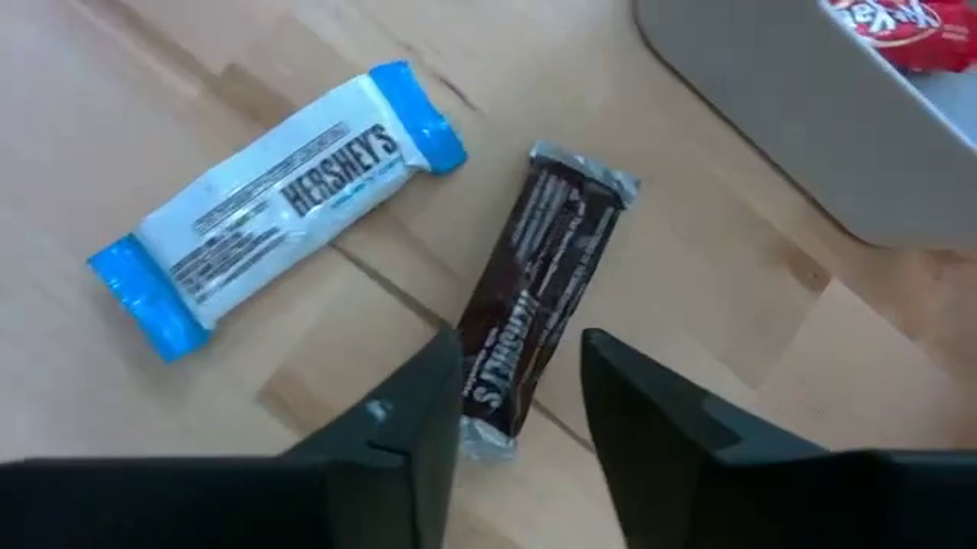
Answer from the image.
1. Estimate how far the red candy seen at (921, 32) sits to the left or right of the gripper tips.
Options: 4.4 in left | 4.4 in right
4.4 in right
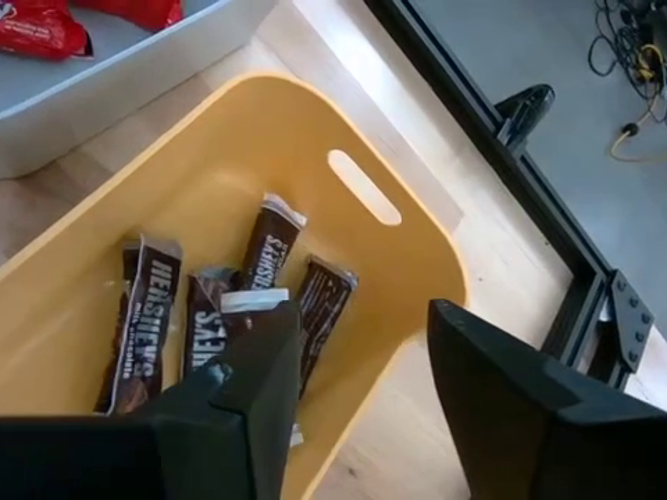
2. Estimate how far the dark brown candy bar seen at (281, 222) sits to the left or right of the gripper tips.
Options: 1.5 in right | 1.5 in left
1.5 in left
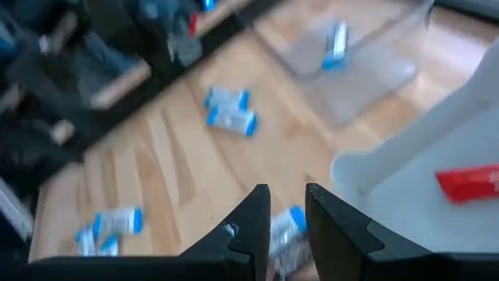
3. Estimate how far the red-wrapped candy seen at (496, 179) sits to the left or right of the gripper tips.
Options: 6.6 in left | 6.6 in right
6.6 in right
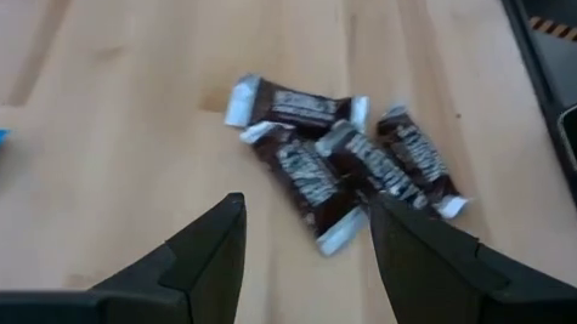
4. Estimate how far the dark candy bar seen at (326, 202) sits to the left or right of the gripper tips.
0.6 in right
